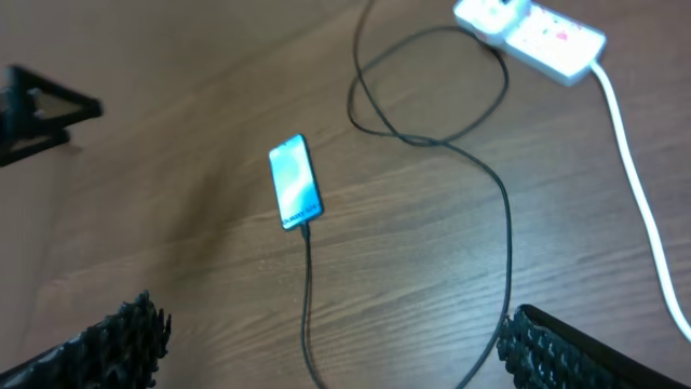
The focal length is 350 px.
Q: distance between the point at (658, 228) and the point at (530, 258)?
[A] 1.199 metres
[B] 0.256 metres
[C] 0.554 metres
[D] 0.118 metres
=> [D]
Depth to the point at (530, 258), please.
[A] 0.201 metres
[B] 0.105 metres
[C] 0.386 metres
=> [C]
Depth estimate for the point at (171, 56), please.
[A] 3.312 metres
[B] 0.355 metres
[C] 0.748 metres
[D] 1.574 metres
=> [C]
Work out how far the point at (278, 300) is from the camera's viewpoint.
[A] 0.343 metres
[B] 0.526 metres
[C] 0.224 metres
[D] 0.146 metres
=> [B]
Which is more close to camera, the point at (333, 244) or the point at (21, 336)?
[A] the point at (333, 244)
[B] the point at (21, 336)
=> [A]
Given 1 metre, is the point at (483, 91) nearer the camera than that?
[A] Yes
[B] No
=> [A]
